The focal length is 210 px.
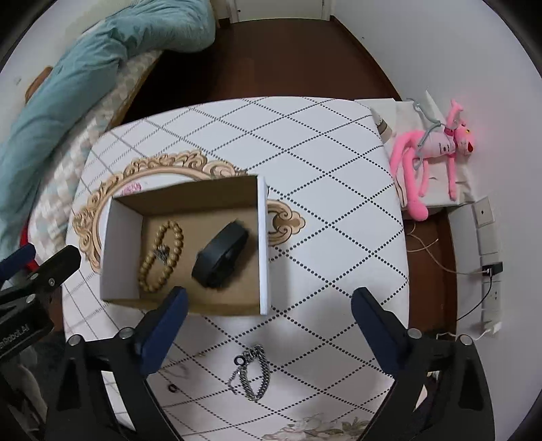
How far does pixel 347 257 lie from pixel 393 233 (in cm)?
7.1

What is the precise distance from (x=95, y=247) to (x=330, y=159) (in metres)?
0.38

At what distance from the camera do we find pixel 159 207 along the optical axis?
0.756ft

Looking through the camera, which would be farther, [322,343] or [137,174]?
[137,174]

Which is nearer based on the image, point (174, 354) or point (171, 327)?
point (171, 327)

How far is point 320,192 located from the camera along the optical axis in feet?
0.81

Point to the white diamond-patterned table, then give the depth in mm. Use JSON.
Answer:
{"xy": [338, 163], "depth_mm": 257}

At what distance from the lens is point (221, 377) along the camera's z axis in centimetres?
20.1

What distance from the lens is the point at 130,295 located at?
208 millimetres

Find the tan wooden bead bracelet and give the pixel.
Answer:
(161, 256)

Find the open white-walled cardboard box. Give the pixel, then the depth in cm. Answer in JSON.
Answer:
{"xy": [262, 237], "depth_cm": 16.6}

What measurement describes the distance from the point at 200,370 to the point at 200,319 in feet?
0.23

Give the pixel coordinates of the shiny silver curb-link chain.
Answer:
(252, 377)

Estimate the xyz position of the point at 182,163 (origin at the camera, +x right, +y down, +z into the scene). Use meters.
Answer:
(-0.125, -0.097, 0.273)

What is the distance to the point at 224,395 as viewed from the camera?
19.4 centimetres

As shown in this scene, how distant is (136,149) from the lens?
290 mm

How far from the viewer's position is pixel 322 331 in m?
0.21

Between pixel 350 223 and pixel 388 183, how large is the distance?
86mm

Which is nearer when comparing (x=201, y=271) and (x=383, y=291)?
(x=201, y=271)

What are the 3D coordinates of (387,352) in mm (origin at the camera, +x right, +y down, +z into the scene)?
(48, 50, 65)

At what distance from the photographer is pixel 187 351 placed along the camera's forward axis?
21.0 centimetres

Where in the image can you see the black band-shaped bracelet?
[222, 255]
